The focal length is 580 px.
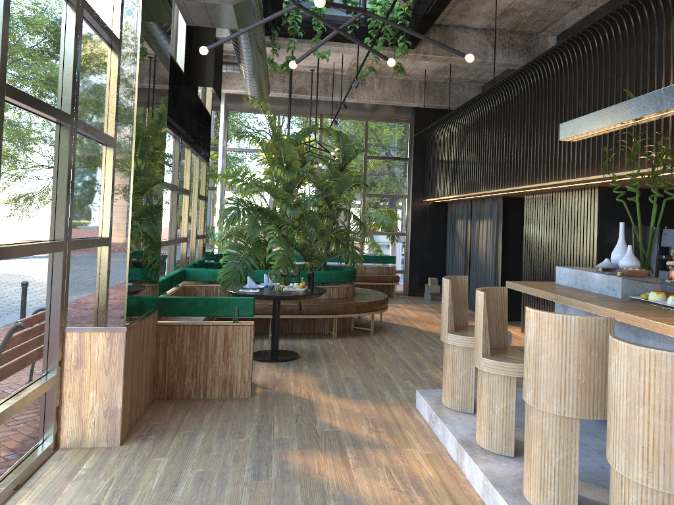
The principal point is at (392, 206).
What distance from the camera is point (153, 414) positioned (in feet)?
14.7

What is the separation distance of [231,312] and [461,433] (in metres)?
2.23

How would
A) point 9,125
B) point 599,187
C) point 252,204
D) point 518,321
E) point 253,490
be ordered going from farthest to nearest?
1. point 518,321
2. point 252,204
3. point 599,187
4. point 253,490
5. point 9,125

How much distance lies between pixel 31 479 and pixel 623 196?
5.97 metres

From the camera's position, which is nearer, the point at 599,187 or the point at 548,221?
the point at 599,187

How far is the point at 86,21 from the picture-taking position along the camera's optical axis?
386cm

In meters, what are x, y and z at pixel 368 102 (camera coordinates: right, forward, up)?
(-0.49, 11.91, 2.10)

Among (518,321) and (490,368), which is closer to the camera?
(490,368)

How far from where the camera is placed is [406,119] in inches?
497

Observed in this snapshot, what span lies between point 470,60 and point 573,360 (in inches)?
80.8

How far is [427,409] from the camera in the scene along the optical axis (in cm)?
450

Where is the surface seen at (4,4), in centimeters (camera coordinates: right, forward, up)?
(-189, 283, 98)

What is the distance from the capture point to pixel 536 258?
812 cm

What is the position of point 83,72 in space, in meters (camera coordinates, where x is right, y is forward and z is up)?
(-2.04, 3.85, 0.88)

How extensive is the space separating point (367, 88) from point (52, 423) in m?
8.95

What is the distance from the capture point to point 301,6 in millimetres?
3637

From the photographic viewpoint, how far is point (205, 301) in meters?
4.95

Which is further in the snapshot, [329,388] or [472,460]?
[329,388]

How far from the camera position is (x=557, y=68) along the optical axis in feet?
21.6

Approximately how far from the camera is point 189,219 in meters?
7.77

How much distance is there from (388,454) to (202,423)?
1.45 m

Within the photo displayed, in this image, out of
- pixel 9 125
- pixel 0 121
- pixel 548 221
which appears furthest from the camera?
pixel 548 221

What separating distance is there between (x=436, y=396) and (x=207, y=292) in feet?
13.5
